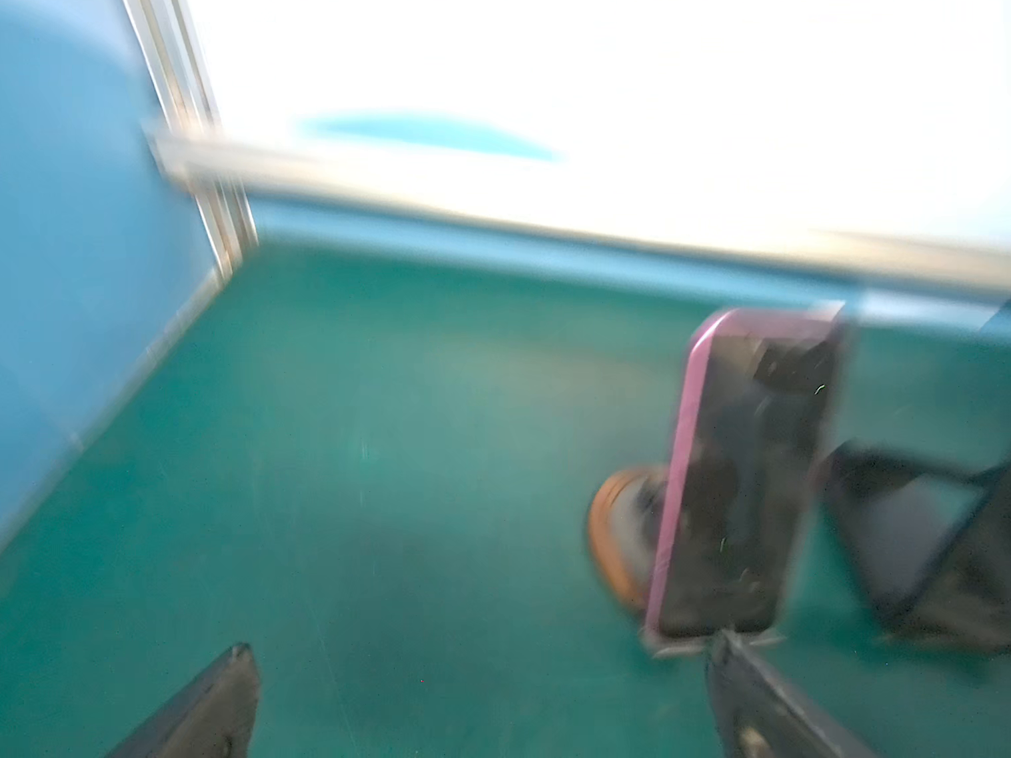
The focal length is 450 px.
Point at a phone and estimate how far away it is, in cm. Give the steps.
Pixel: (743, 476)
Edges: (667, 471), (815, 493)
Apparent size = √((815 - 667)² + (493 - 471)²) = 150 px
Actual size ≈ 5.9 cm
Depth = focal length × actual size / apparent size = 450 × 5.9 / 150 = 17.7 cm
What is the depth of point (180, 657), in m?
0.198
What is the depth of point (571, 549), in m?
0.246
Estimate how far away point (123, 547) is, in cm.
22.6
